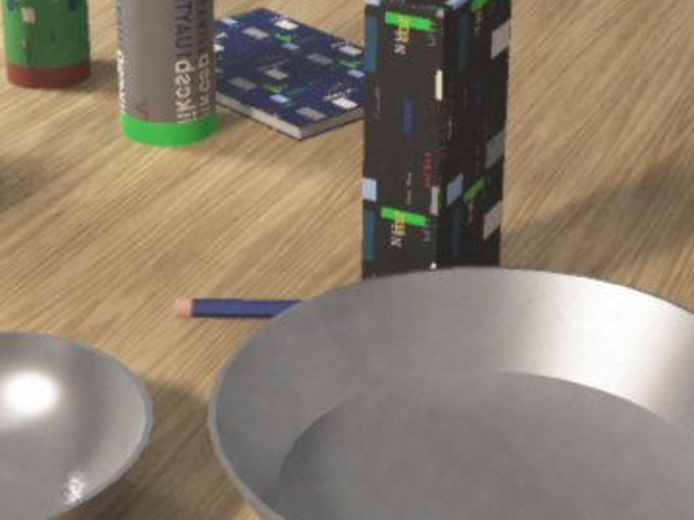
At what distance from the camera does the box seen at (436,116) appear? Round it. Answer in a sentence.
The z-distance from the camera to the box seen at (436,116) is 32 inches.
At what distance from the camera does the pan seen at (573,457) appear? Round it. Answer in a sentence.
The camera is separated from the pan seen at (573,457) by 30 inches.
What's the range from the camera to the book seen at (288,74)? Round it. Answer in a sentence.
The z-distance from the camera to the book seen at (288,74) is 45 inches.
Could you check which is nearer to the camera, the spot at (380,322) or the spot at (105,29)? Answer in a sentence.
In the comparison between the spot at (380,322) and the spot at (105,29), the closer to the camera is the spot at (380,322).
